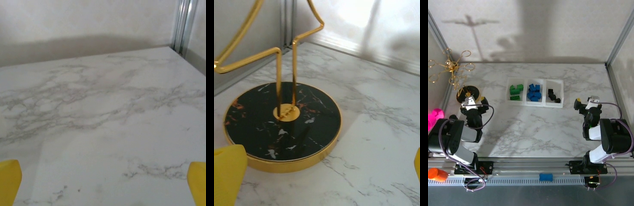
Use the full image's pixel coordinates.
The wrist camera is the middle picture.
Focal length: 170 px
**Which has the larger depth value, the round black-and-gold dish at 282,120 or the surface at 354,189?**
the round black-and-gold dish at 282,120

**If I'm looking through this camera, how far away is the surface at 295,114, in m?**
0.235 m

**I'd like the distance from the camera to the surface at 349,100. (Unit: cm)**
30.7 cm

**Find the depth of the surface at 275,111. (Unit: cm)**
23.3 cm

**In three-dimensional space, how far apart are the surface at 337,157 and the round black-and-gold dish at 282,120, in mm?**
86 mm

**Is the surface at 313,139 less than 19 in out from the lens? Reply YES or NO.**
YES

